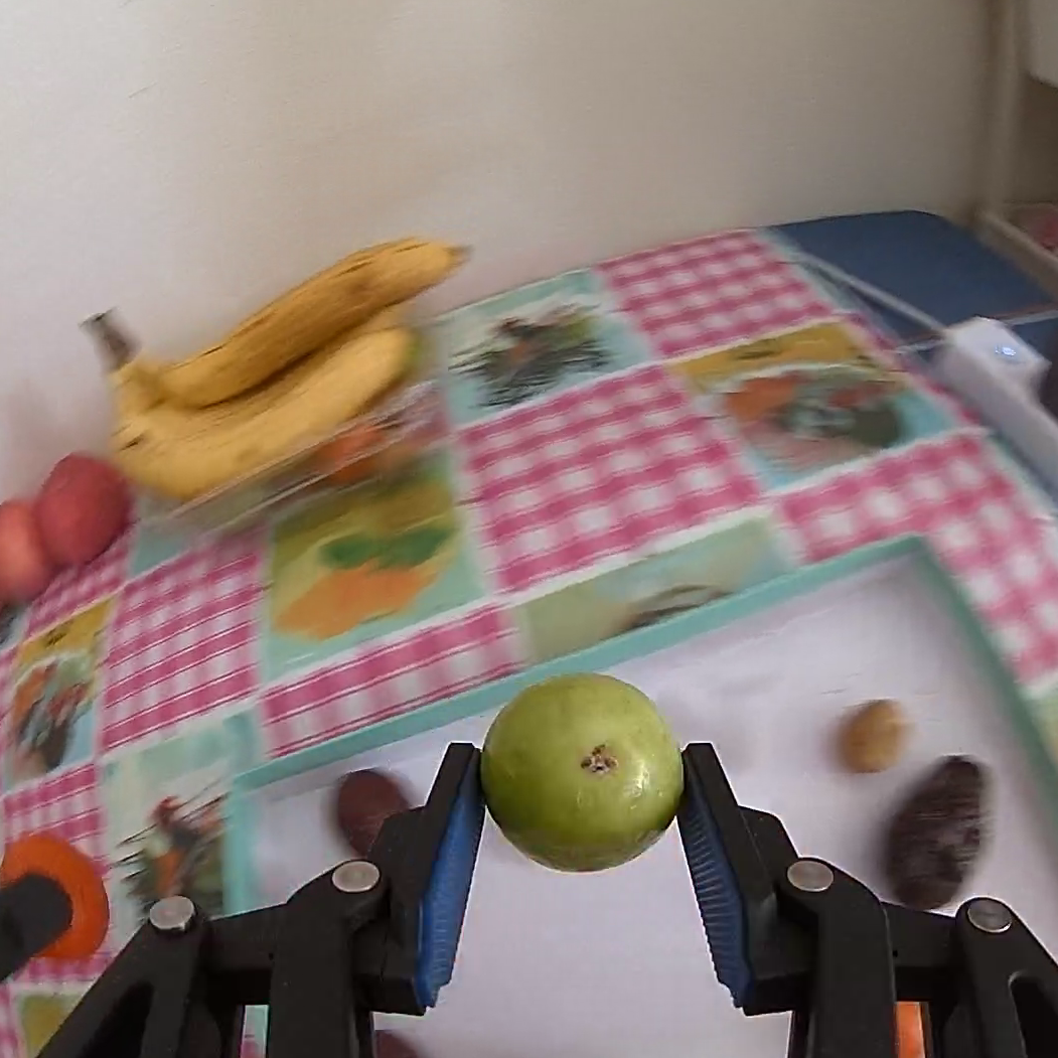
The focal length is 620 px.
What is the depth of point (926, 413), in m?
0.271
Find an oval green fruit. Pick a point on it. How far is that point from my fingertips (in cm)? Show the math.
Where the fingertips would meet: pixel (580, 772), depth ~ 12.9 cm
Oval green fruit: pixel (579, 757), depth ~ 9.6 cm
Forward = object depth - fingertip depth = 9.6 - 12.9 = -3.3 cm
Right of the fingertips ~ 0.0 cm
Down from the fingertips ~ -1.2 cm
Distance = sqrt(forward**2 + right**2 + down**2) = sqrt((-3.3)**2 + 0.0**2 + (-1.2)**2) = 3.5 cm
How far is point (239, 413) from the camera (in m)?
0.282
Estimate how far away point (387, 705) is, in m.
0.247
